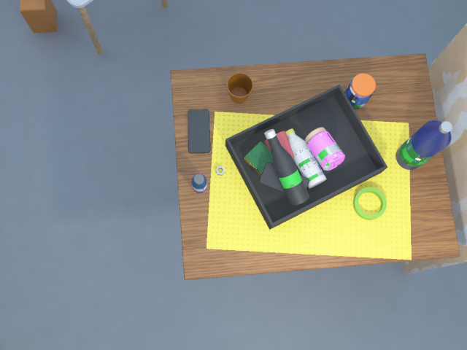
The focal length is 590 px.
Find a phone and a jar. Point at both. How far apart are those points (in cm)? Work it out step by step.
Phone: pixel (198, 131), depth ~ 188.2 cm
Jar: pixel (325, 149), depth ~ 174.9 cm
Offset in the image plane ~ 38.4 cm
Depth offset = 188.2 - 174.9 = 13.3 cm
Distance = sqrt(offset in the image plane**2 + depth offset**2) = sqrt(38.4**2 + 13.3**2) = 40.6 cm
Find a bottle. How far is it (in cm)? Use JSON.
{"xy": [199, 183], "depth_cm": 175.4}
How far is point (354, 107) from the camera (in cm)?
190.9
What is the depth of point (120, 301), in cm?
249.0
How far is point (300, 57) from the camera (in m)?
2.772
